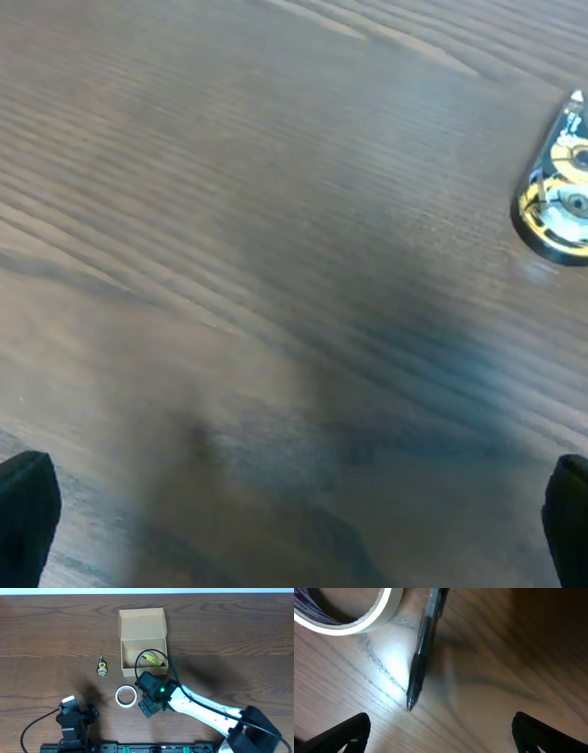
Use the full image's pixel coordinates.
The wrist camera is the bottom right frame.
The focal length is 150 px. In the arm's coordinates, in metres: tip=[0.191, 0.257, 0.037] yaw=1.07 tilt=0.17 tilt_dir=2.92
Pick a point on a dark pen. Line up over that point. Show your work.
Dark pen: at (423, 647)
Where the gripper would land: (442, 692)
Gap right in the picture ≈ -0.017 m
Gap up in the picture ≈ 0.043 m
Picture right, in the arm's axes = (cos(yaw), sin(yaw)) = (cos(1.07), sin(1.07)) = (0.480, 0.877)
Picture up, in the arm's axes = (-sin(yaw), cos(yaw)) = (-0.877, 0.480)
Move = gap right · picture right + gap up · picture up = -0.017 · (0.480, 0.877) + 0.043 · (-0.877, 0.480) = (-0.046, 0.006) m
Goal = tip + move = (0.191, 0.257) + (-0.046, 0.006) = (0.145, 0.263) m
Distance to move = √((-0.046)² + 0.006²) = 0.046 m
Lined up already (within 0.02 m)? 0.046 ≥ 0.02, so no
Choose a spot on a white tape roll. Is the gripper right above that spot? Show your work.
White tape roll: at (349, 615)
Where the gripper would land: (442, 692)
Gap right in the picture ≈ -0.079 m
Gap up in the picture ≈ 0.070 m
Picture right, in the arm's axes = (cos(yaw), sin(yaw)) = (cos(1.07), sin(1.07)) = (0.480, 0.877)
Picture up, in the arm's axes = (-sin(yaw), cos(yaw)) = (-0.877, 0.480)
Move = gap right · picture right + gap up · picture up = -0.079 · (0.480, 0.877) + 0.070 · (-0.877, 0.480) = (-0.099, -0.036) m
Goal = tip + move = (0.191, 0.257) + (-0.099, -0.036) = (0.092, 0.221) m
Distance to move = √((-0.099)² + (-0.036)²) = 0.105 m
Lined up (within 0.02 m)? 0.105 ≥ 0.02, so no
